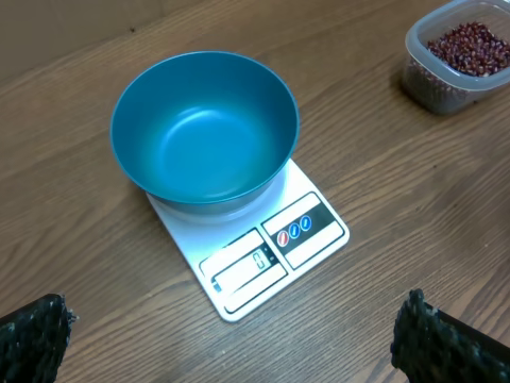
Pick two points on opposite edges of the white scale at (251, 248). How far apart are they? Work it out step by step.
Physical span ~ 15.2 cm
Opposite edges: (187, 262), (312, 183)
Span in the image = sqrt((312 - 187)**2 + (262 - 183)**2) = 148 px
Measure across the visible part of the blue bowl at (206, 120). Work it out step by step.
Physical span ~ 16.6 cm
Opposite edges: (111, 127), (298, 127)
Span in the image = 298 - 111 = 187 px
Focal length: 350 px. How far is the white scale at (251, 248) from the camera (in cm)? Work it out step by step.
Distance = focal length * physical span / span in the image = 350 * 15.2 / 148 = 35.9 cm
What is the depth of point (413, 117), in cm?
43.3
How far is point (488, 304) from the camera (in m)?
0.327
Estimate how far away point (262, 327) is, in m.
0.322
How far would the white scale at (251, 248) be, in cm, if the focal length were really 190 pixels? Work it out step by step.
Distance = focal length * physical span / span in the image = 190 * 15.2 / 148 = 19.5 cm
